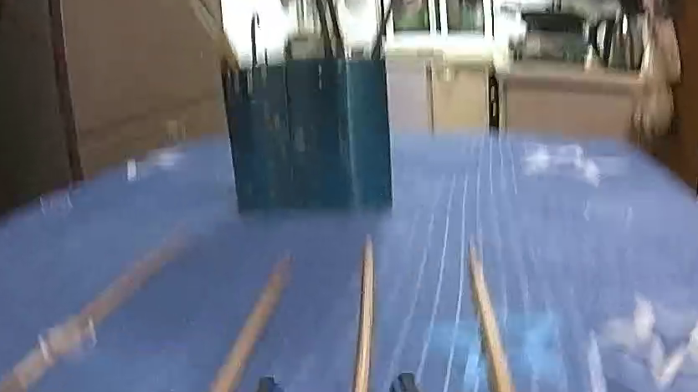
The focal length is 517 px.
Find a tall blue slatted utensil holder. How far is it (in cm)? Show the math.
Location: (315, 134)
Endpoints: (229, 140), (389, 131)
Span in pixels = √((389 − 229)² + (140 − 131)²) = 160 px
Real span ≈ 14.2 cm
Depth = focal length × real span ÷ span in pixels = 517 × 14.2 ÷ 160 = 45.9 cm
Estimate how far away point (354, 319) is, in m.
0.277
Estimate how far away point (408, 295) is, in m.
0.297
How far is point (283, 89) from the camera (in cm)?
41.2
